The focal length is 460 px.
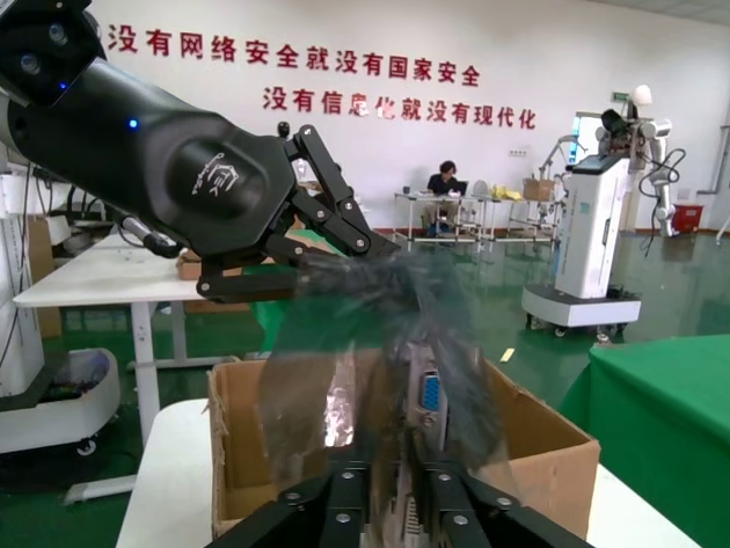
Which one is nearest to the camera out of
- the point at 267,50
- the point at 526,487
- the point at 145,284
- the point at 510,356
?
the point at 526,487

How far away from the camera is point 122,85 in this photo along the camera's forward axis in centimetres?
23.2

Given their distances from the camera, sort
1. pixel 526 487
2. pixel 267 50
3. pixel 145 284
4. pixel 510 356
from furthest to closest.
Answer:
pixel 267 50
pixel 510 356
pixel 145 284
pixel 526 487

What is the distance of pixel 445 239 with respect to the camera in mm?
5768

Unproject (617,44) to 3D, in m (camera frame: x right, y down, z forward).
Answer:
(3.464, -3.155, 6.178)

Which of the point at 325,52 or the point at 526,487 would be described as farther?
the point at 325,52

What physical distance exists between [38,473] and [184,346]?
2.922 feet

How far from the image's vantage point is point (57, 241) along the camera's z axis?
2.790 m

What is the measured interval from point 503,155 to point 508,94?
2.634 feet

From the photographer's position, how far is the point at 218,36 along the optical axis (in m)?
5.345

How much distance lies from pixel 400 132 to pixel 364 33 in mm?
1278

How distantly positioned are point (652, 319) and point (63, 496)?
372.7 cm

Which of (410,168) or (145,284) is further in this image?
(410,168)

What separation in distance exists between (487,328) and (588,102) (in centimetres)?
474.9

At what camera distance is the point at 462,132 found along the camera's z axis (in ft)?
19.925

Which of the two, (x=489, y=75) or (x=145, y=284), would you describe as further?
(x=489, y=75)

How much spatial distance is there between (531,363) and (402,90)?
435.7cm

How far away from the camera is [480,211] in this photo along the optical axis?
593.4cm

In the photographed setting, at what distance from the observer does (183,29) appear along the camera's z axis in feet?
17.232

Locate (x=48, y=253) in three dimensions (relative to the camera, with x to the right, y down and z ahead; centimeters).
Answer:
(-182.1, -12.0, 258.8)

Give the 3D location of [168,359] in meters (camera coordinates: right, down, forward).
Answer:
(-1.020, 0.446, 2.350)

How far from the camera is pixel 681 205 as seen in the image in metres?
6.830

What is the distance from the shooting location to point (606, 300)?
296.6cm
